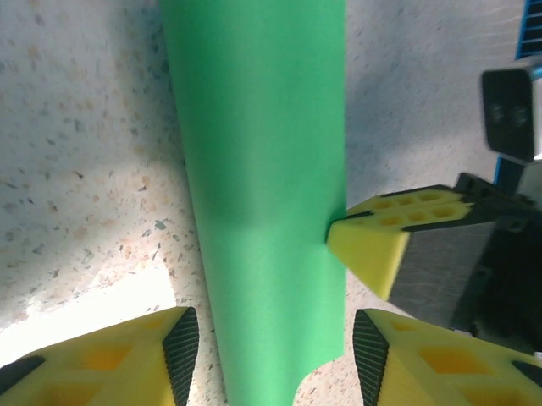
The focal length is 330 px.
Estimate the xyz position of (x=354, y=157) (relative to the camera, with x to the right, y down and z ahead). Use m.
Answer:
(0.055, -0.030, 0.218)

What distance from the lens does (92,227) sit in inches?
4.32

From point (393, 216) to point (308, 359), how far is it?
0.286 feet

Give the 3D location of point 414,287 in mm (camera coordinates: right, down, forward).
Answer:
(64, 38, 145)

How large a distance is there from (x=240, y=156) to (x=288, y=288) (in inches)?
2.58

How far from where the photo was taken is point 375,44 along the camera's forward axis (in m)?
0.211

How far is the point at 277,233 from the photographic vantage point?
137mm

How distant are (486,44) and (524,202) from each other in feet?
1.022

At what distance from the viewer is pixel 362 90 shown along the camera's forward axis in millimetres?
211

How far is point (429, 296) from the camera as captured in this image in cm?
14.7

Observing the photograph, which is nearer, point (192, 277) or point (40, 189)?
point (40, 189)

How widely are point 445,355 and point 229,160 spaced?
0.283 ft

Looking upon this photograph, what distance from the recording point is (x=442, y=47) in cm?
28.9

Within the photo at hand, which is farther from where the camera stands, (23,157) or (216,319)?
(216,319)

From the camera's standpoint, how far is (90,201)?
0.108 meters

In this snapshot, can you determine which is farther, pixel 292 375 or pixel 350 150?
pixel 350 150

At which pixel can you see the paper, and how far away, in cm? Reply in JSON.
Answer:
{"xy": [263, 169], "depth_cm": 12.4}

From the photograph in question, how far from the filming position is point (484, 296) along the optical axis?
0.148 meters
